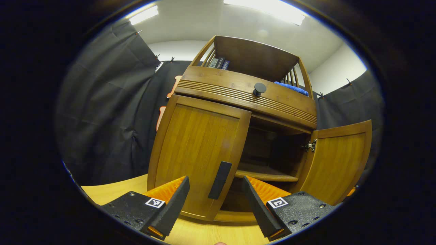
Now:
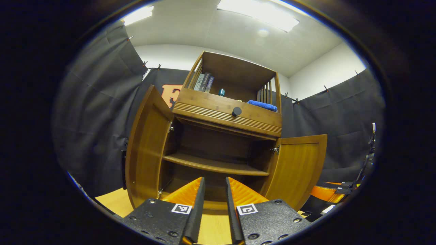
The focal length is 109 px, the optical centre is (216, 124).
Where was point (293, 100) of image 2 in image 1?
[318, 95]
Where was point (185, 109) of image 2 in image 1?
[190, 87]
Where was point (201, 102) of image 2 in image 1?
[212, 79]
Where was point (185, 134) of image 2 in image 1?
hidden
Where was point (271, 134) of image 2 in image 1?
[306, 125]
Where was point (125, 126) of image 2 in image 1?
[133, 118]
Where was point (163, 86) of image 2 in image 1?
[176, 77]
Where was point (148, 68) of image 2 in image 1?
[160, 62]
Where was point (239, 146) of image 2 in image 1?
[260, 143]
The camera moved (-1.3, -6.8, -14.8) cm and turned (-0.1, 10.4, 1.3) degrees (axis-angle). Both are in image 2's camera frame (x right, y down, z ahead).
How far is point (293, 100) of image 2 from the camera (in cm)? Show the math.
Match in image 1: (318, 95)
Lens distortion: too large to triangulate
Estimated depth ~ 111.7 cm
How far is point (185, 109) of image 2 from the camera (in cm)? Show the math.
Match in image 1: (190, 87)
Lens distortion: too large to triangulate
Estimated depth ~ 48.1 cm
